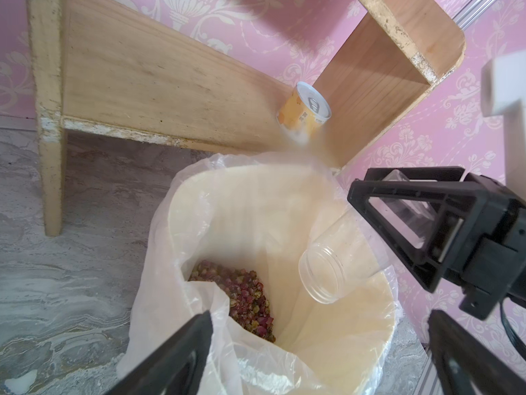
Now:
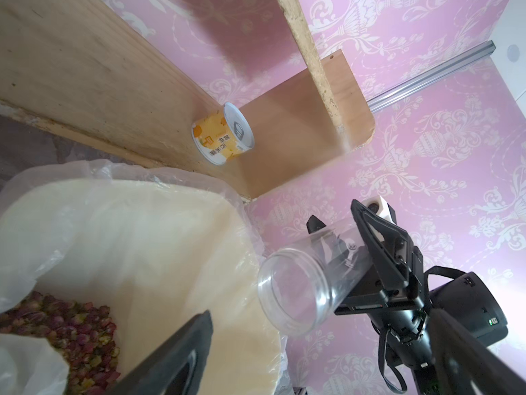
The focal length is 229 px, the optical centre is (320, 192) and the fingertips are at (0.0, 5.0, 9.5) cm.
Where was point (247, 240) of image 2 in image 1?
[342, 203]
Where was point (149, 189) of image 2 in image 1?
[253, 171]
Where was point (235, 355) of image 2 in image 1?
[352, 304]
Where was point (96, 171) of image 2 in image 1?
[214, 163]
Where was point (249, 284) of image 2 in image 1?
[352, 242]
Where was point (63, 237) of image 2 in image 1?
[205, 212]
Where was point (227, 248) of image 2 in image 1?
[326, 214]
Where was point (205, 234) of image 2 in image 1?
[306, 203]
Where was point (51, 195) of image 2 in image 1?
[193, 185]
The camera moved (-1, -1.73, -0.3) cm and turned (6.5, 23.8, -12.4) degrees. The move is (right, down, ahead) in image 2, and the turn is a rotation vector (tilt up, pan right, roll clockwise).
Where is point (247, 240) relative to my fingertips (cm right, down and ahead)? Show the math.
In image 1: (342, 203)
Lens distortion: small, but non-square pixels can throw off triangulation
Depth by eye ≈ 28.0 cm
Right of the camera ≈ -8.9 cm
Down from the camera ≈ 5.4 cm
From the fingertips = (right, down, depth) - fingertips = (-8.9, 5.4, 28.0) - (0.0, 5.0, 9.5) = (-8.9, 0.4, 18.5) cm
Is that point where the fingertips would close? no
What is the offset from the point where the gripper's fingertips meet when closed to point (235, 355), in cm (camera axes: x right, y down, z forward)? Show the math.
In image 1: (352, 304)
Lens distortion: small, but non-square pixels can throw off triangulation
Depth by eye ≈ 25.6 cm
Right of the camera ≈ -9.5 cm
Down from the camera ≈ 17.1 cm
From the fingertips = (right, down, depth) - fingertips = (-9.5, 17.1, 25.6) - (0.0, 5.0, 9.5) = (-9.5, 12.1, 16.1) cm
Is that point where the fingertips would close? no
